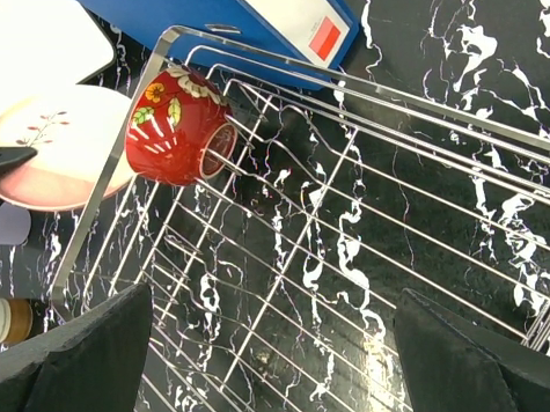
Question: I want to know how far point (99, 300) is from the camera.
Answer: 589 mm from the camera.

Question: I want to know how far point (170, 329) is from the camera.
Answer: 509 mm from the camera.

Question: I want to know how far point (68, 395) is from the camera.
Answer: 90 mm from the camera.

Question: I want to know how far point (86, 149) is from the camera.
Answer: 557 mm from the camera.

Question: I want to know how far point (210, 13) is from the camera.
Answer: 372 mm from the camera.

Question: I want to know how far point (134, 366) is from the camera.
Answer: 129 mm from the camera.

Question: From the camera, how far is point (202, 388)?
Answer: Depth: 468 mm.

